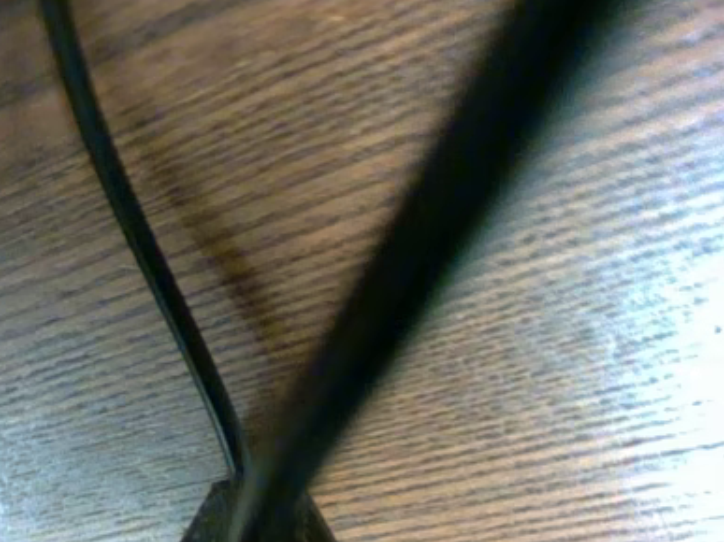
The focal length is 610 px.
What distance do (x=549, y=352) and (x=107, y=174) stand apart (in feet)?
0.20

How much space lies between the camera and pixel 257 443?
0.295 feet

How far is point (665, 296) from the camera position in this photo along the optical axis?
80 millimetres

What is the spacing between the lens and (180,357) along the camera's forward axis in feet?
0.28

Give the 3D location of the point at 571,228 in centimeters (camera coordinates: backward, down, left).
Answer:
(-7.8, -0.5, -2.5)

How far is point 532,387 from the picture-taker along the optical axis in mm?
85

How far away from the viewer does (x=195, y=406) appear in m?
0.09

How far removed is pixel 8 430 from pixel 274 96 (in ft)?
0.23

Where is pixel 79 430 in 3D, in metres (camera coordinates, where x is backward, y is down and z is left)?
(-0.091, 0.026, 0.045)

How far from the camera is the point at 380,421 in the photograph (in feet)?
0.29

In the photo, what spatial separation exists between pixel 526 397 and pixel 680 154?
3.5 cm

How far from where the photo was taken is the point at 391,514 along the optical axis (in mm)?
93

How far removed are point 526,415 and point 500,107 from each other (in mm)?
41

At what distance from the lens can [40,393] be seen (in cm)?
8.9

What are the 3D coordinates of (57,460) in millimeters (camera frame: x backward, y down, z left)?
(-94, 32, 51)

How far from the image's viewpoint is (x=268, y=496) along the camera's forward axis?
0.09m

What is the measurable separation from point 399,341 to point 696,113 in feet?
0.14
